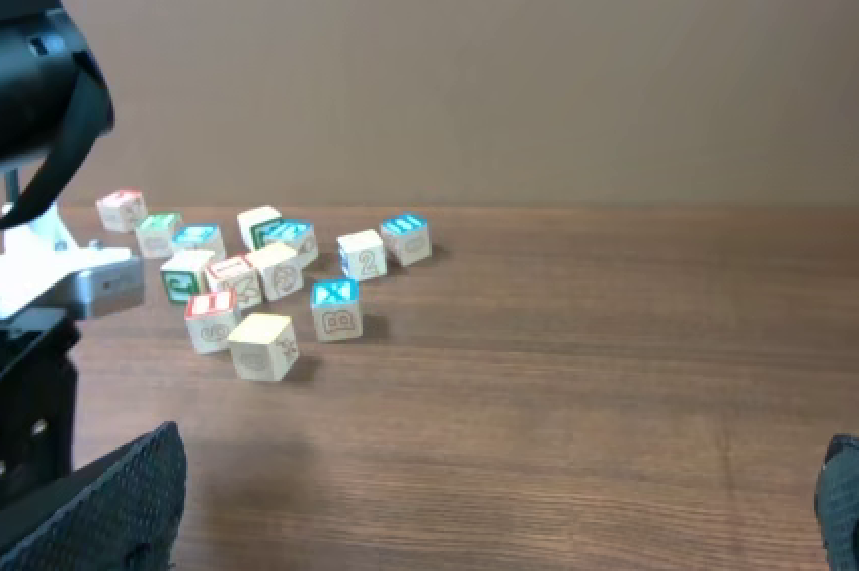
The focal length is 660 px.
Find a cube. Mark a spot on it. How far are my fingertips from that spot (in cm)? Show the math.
Where the fingertips would meet: at (500, 466), depth: about 9.5 cm
Cube: at (335, 294), depth: about 44.0 cm
Forward = object depth - fingertip depth = 44.0 - 9.5 = 34.5 cm
Right of the fingertips: about -11.2 cm
Down from the fingertips: about 1.2 cm
Distance = sqrt(forward^2 + right^2 + down^2) = sqrt(34.5^2 + (-11.2)^2 + 1.2^2) = 36.3 cm
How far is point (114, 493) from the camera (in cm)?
7.8
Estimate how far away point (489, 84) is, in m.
0.59
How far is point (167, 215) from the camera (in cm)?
57.2
